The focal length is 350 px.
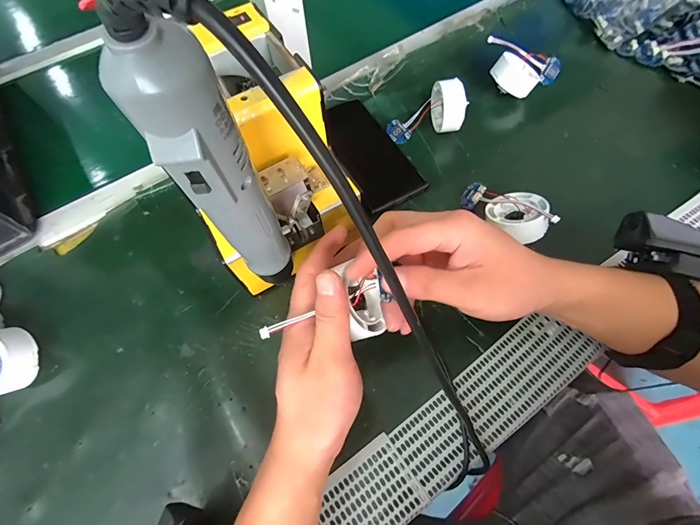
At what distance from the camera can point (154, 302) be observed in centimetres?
33.4

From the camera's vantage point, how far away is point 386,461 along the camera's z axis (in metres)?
0.265

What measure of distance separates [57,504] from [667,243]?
19.37 inches

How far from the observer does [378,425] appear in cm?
27.7

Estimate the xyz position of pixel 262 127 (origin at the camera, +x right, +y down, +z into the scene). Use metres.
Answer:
(-0.064, -0.098, 0.251)

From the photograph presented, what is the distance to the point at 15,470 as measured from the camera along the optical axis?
11.16 inches

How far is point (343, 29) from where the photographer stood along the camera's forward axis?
0.990m

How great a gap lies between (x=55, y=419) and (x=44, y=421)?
1.0cm

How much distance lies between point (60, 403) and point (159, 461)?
0.118 m

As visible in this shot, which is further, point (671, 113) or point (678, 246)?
point (671, 113)

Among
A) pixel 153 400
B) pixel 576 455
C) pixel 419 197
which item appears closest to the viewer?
pixel 153 400

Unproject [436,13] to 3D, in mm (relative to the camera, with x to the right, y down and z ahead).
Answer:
(171, -497, 689)

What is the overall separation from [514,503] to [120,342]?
1.582 ft

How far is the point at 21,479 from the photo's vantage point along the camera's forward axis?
0.914ft

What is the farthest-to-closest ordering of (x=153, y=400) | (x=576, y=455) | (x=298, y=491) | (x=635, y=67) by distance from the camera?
(x=635, y=67)
(x=576, y=455)
(x=153, y=400)
(x=298, y=491)

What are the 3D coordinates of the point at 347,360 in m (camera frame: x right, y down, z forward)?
(-0.002, 0.058, 0.204)

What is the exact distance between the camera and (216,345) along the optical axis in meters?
0.308

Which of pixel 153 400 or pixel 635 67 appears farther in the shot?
pixel 635 67

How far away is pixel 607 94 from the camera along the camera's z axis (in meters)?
0.429

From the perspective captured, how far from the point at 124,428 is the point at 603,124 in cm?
58.4

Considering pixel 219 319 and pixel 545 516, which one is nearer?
pixel 219 319

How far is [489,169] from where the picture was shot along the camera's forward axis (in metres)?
0.386

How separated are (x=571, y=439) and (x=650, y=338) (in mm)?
246
